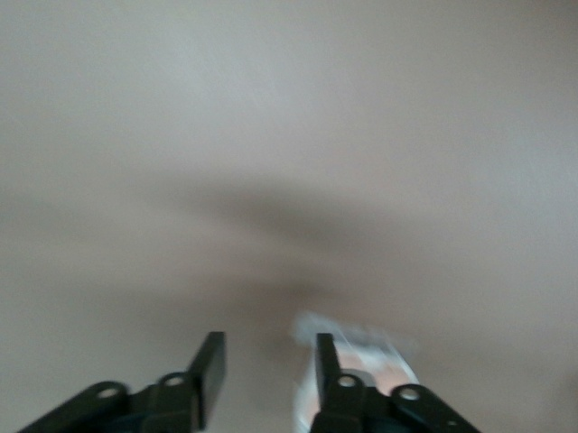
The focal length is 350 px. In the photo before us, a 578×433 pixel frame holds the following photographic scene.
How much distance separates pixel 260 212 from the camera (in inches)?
13.00

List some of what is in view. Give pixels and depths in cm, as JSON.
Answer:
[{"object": "box", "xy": [383, 359], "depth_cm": 34.9}]

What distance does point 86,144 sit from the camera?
0.303 meters

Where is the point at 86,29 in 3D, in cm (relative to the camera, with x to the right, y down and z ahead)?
(-16.7, -15.6, 28.2)

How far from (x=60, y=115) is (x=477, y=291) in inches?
17.16

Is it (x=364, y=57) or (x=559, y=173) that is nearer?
(x=364, y=57)

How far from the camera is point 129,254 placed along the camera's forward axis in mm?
328

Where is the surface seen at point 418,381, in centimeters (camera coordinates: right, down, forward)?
(14.2, 18.0, 39.0)

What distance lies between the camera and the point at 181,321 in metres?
0.348

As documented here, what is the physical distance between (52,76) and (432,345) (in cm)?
44.6

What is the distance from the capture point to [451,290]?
1.209 ft

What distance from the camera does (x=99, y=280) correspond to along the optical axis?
332mm

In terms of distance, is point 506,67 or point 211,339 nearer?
point 211,339

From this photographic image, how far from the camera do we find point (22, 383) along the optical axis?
0.348m

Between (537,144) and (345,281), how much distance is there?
0.232 m

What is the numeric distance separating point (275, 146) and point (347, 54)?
4.00 inches

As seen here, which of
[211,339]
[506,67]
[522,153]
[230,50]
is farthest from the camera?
[522,153]

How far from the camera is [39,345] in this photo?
1.118 feet
